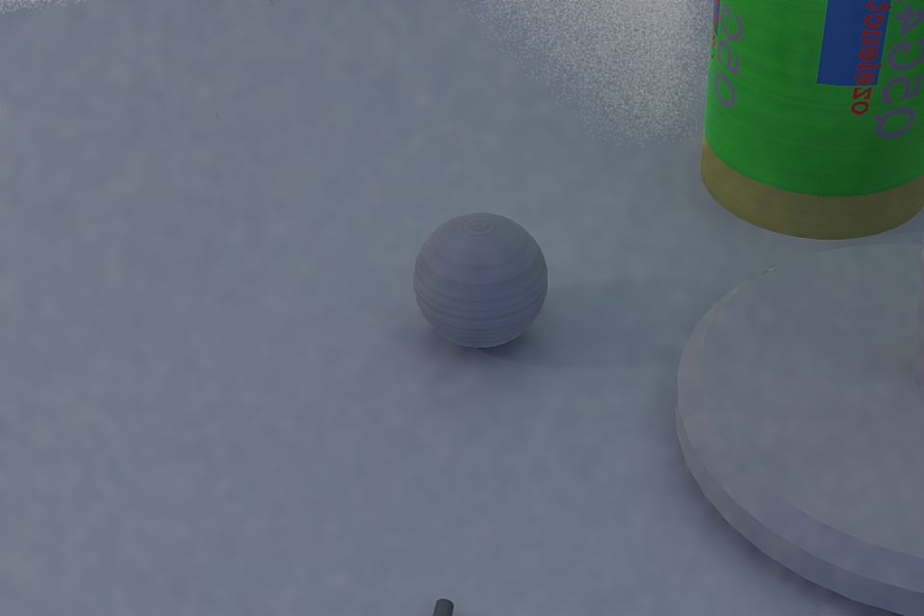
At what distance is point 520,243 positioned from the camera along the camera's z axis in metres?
0.375

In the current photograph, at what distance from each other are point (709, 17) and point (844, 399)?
0.757ft

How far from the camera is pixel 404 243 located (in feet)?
1.416

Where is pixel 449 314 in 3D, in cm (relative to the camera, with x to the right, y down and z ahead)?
(-0.3, 0.2, 37.4)

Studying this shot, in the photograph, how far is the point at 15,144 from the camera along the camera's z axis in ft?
1.581

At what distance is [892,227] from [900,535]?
142 millimetres

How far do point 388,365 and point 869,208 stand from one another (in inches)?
5.79

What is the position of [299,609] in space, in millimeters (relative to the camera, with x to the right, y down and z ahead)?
(-36, 67, 324)

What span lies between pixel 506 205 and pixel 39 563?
0.179 meters

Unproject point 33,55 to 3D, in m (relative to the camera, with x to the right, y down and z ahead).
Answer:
(-0.155, -0.091, 0.530)

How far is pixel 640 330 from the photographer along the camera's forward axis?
397mm

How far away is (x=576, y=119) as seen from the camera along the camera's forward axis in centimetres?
48.4

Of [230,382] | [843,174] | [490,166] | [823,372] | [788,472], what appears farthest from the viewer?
[490,166]

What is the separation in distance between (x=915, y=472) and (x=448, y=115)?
0.716 ft

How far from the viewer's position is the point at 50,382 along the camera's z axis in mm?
387

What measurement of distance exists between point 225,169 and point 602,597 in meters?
0.207

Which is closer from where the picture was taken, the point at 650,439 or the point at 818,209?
the point at 650,439

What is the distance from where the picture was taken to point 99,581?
0.332m

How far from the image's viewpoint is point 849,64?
1.286 ft

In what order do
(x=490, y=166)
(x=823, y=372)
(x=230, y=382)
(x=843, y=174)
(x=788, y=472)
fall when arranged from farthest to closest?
(x=490, y=166), (x=843, y=174), (x=230, y=382), (x=823, y=372), (x=788, y=472)

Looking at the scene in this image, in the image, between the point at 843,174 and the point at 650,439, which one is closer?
the point at 650,439

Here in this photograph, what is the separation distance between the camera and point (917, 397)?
0.346 metres

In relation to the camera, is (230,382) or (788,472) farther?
(230,382)
